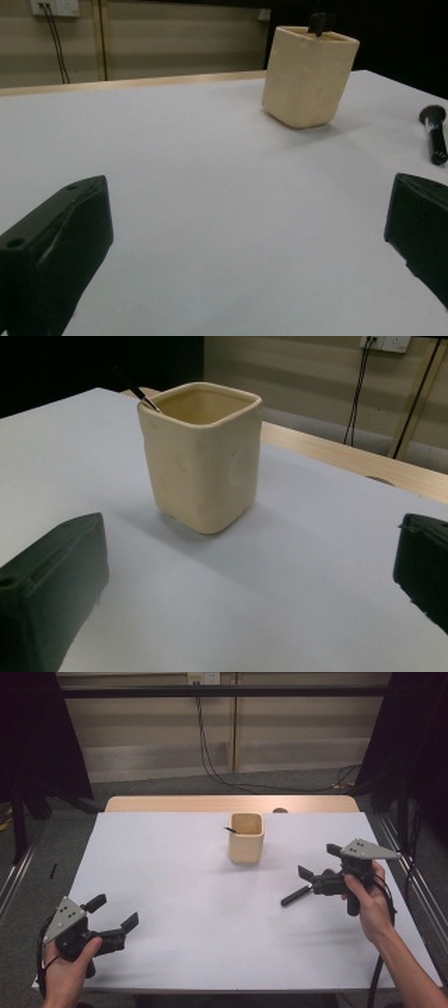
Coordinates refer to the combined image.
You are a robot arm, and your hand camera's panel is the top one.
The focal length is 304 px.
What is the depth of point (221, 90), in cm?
47.5
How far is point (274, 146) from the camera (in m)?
0.35
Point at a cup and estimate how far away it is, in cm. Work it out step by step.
Position in the image: (305, 77)
Endpoints: (290, 127), (317, 37)
Size in pixels = √((317 − 290)² + (127 − 37)²) = 94 px
Actual size ≈ 10.6 cm
Depth = focal length × actual size ÷ size in pixels = 304 × 10.6 ÷ 94 = 34.3 cm
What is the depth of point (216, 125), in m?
0.37
